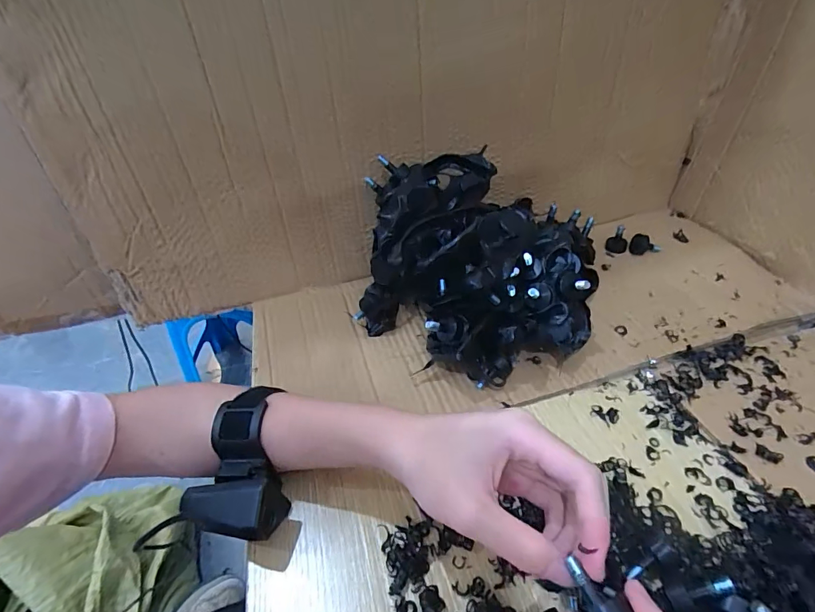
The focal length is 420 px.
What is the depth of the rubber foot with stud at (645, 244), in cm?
50.8
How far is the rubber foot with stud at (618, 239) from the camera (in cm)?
51.6
